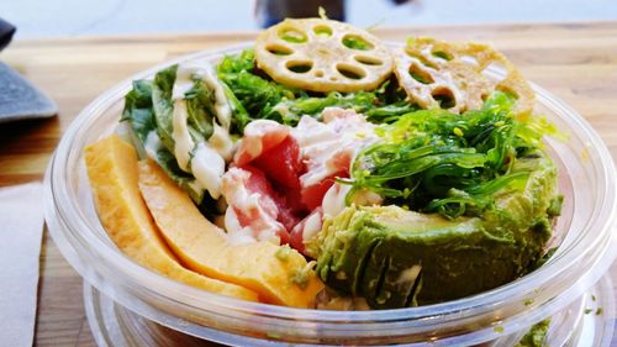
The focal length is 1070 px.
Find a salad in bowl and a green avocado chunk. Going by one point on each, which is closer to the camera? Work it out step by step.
Salad in bowl: at (333, 171), depth ≈ 33.3 cm
Green avocado chunk: at (439, 245), depth ≈ 29.4 cm
Depths: 29.4 < 33.3
Closer to the camera: green avocado chunk
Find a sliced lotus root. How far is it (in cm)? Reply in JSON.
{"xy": [457, 75], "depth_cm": 39.2}
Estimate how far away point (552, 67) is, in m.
0.498
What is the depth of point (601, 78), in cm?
48.7
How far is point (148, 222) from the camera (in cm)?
33.1
